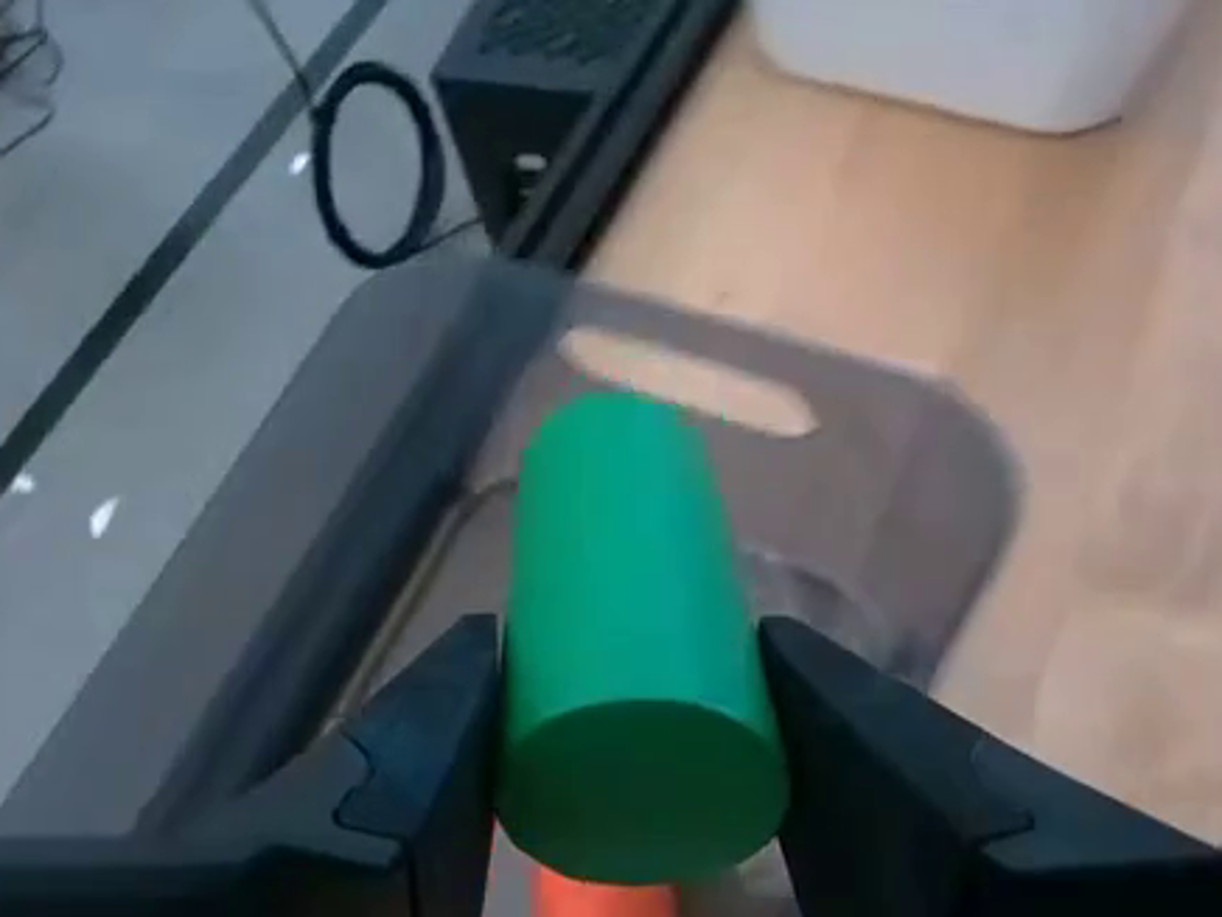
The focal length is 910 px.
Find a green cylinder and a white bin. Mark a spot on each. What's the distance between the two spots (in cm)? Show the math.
Green cylinder: at (643, 789), depth ≈ 8.6 cm
White bin: at (1030, 65), depth ≈ 26.5 cm
Difference across the image ≈ 20.6 cm
Depth difference = 26.5 - 8.6 = 17.9 cm
Distance = √(difference across the image² + depth difference²) = √(20.6² + 17.9²) = 27.3 cm
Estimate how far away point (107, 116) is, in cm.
181.0
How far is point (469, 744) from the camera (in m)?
0.08
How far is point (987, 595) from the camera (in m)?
0.22
